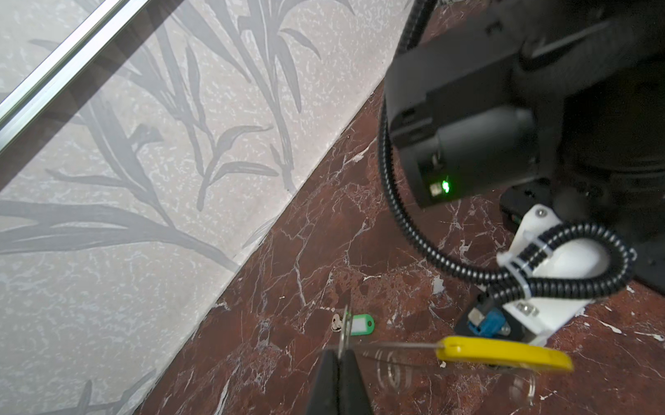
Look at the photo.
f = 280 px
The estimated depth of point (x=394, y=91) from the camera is 0.12 m.
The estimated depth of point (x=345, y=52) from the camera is 0.63 m.
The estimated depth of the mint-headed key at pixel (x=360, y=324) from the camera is 0.35 m.
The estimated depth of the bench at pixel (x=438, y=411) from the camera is 0.26 m.
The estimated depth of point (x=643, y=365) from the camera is 0.20 m.
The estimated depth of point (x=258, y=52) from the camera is 0.53 m.
